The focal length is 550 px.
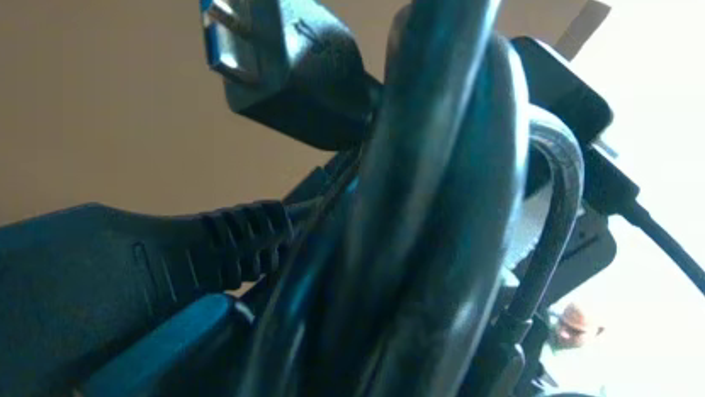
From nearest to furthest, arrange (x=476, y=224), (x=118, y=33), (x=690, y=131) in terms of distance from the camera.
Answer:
(x=476, y=224) → (x=118, y=33) → (x=690, y=131)

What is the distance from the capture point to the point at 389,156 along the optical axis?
7.2 centimetres

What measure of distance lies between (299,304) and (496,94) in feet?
0.12

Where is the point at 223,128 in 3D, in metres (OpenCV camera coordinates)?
(-0.190, -0.103, 0.797)

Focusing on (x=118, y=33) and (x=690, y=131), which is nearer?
(x=118, y=33)

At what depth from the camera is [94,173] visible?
0.79 meters

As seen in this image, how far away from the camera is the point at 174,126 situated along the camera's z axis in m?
0.79

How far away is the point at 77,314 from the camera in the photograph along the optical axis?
3.68 inches

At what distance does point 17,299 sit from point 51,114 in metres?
0.78

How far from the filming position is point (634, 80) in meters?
2.63

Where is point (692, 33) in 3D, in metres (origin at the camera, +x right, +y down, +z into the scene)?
(1.438, -0.704, 2.593)

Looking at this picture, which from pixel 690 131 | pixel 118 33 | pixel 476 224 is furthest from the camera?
pixel 690 131

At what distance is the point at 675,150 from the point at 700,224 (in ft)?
1.30

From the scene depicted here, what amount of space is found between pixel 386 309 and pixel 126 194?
31.70 inches

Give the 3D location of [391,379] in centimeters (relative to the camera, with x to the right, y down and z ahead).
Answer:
(0.5, 2.3, 6.9)

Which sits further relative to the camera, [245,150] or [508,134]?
[245,150]

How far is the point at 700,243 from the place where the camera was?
2837 millimetres

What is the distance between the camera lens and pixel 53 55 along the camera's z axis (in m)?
0.74

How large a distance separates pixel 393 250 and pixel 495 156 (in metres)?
0.02

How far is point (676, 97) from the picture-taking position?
2.67 metres

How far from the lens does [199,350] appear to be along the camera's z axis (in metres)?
0.09

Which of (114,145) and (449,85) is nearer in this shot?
(449,85)

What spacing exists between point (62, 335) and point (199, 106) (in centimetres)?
73.1
